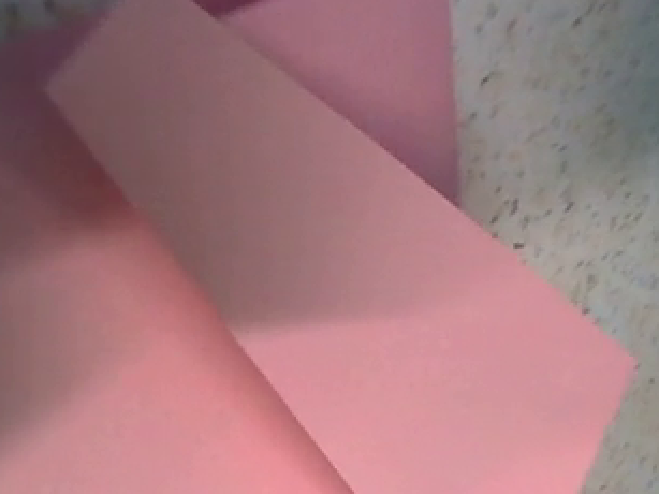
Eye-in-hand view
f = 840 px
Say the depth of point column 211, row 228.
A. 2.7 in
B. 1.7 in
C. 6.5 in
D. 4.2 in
D
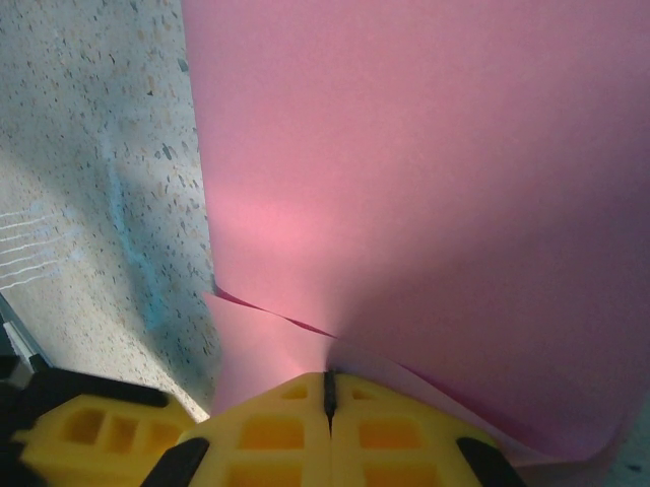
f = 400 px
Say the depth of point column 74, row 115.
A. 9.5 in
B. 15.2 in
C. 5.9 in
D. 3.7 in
C
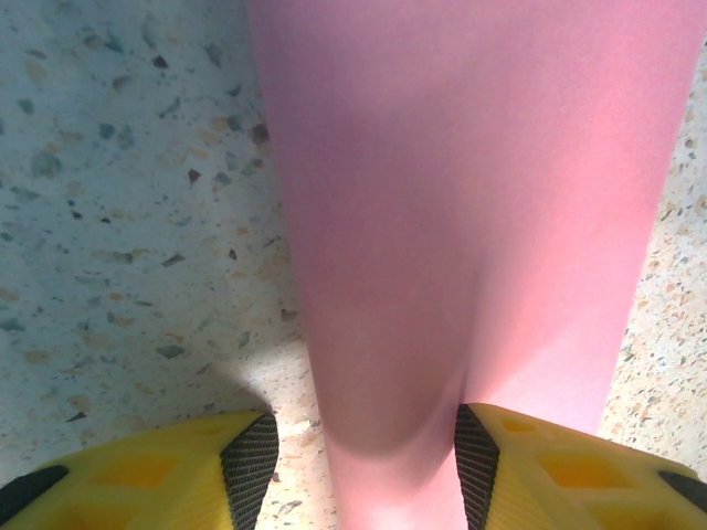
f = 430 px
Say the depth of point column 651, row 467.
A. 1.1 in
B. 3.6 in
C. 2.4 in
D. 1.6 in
C
